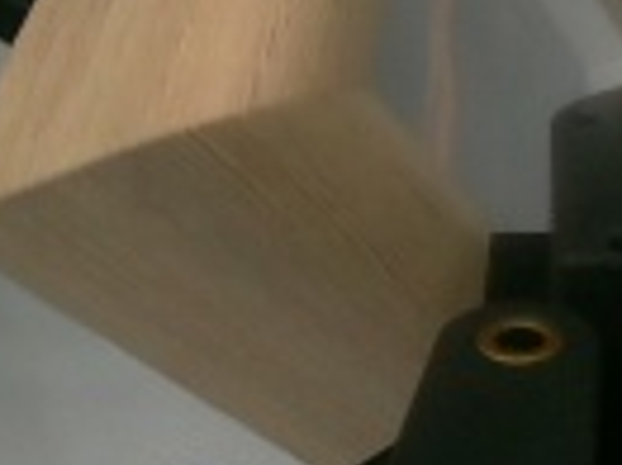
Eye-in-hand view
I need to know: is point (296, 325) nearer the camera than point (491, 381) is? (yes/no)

No.

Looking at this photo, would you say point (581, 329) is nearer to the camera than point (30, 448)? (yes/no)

Yes.

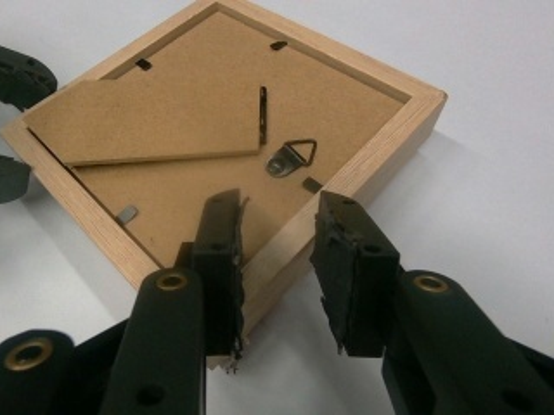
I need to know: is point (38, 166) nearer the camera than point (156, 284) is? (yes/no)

No.

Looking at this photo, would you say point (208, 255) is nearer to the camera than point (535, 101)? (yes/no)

Yes.

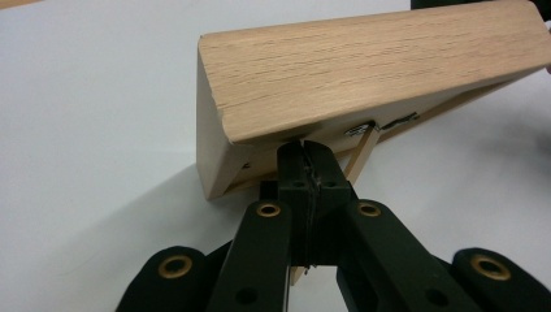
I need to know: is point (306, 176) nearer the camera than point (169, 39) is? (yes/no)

Yes.

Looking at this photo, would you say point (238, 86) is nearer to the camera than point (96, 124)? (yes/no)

Yes.

